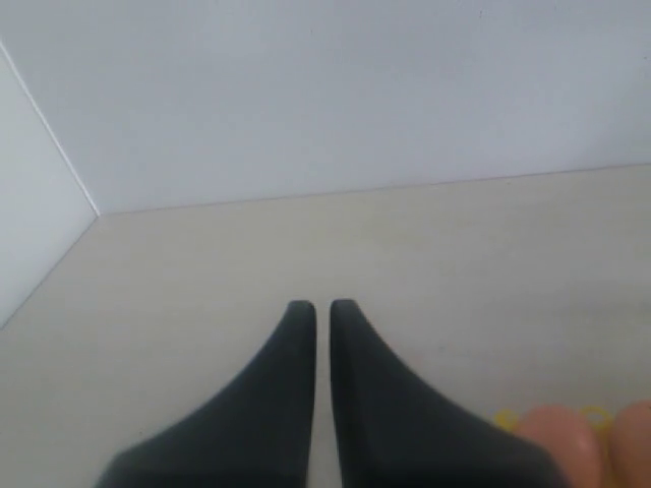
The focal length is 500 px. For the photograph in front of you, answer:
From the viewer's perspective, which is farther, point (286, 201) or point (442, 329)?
point (286, 201)

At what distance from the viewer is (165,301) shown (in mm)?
504

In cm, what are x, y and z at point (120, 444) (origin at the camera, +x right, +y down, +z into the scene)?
(-15.0, 16.6, 37.5)

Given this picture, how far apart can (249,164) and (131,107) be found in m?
0.15

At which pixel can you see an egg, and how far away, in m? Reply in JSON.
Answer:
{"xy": [560, 432], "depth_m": 0.253}

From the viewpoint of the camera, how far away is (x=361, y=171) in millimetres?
580

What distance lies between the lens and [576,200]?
48.8cm

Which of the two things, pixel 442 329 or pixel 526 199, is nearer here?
pixel 442 329

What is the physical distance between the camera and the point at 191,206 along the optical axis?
0.66 metres

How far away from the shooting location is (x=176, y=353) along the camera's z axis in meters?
0.44

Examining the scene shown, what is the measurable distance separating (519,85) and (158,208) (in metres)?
0.46

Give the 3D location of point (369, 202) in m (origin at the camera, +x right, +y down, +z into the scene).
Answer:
(0.053, -0.021, 0.571)

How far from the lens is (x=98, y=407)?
409 mm

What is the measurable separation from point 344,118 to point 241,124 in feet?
0.39

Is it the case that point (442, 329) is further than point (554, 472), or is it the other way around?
point (442, 329)

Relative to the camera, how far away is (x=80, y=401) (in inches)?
16.46

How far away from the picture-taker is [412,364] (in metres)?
0.37

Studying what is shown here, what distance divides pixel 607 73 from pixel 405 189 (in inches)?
8.80
